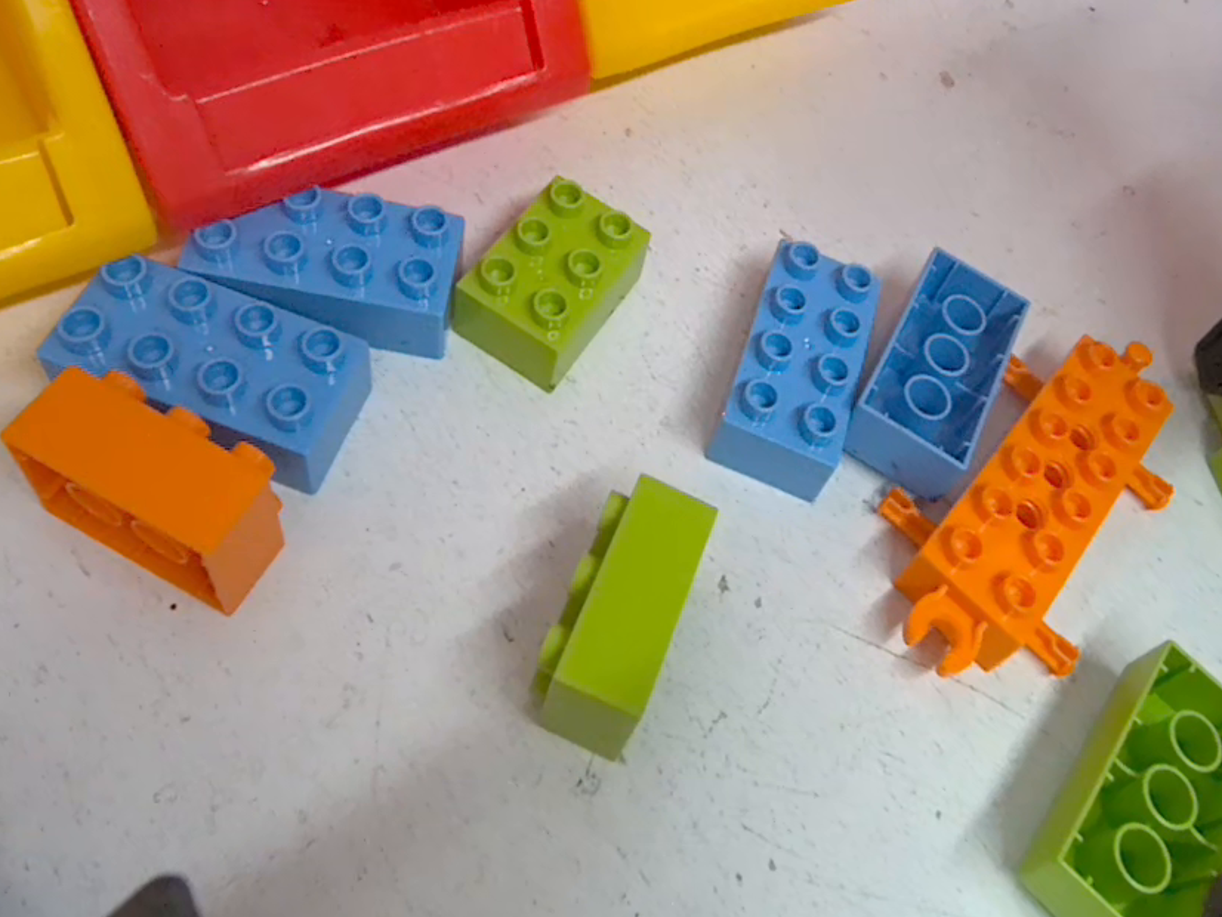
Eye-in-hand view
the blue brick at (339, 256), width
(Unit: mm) I'd estimate 33 mm.
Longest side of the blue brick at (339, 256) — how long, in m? Maybe 0.063 m.
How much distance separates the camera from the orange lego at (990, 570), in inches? I'd estimate 9.6 in.
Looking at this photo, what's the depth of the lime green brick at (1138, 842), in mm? Somewhere near 217 mm.
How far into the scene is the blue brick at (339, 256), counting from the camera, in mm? About 246 mm.
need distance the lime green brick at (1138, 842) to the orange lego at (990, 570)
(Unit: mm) 62 mm
